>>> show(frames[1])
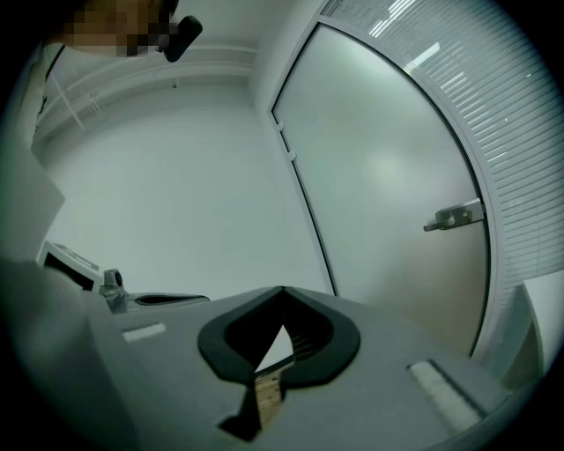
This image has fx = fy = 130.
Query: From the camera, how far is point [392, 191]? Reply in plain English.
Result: 16.8 inches or so.
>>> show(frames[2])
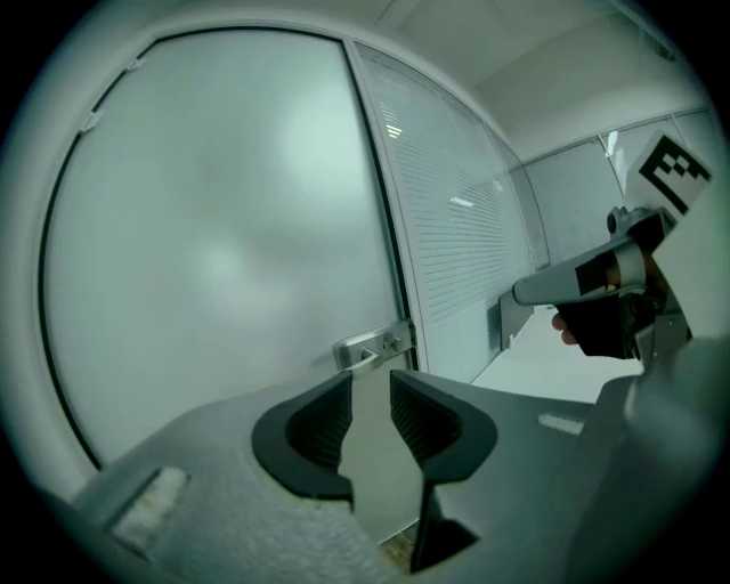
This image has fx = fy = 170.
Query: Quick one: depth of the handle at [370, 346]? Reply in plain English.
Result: Estimated at 13.0 inches.
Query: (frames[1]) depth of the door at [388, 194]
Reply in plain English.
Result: 17.5 inches from the camera.
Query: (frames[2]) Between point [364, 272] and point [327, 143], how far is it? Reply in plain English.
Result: 12.3 inches
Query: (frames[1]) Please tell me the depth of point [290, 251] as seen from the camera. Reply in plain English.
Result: Approximately 39.1 inches.
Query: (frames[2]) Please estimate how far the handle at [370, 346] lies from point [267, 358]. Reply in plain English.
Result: Estimated: 7.4 inches.
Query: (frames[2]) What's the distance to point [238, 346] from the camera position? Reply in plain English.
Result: Somewhere near 9.0 inches.
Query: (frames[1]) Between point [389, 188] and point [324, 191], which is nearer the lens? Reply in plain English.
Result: Point [389, 188] sits closer.
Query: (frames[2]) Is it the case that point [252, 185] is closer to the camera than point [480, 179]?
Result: Yes
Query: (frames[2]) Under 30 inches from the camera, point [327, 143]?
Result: Yes
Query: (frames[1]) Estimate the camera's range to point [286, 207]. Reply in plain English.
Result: Around 41.7 inches.
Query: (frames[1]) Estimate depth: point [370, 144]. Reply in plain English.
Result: It's roughly 17.6 inches from the lens.
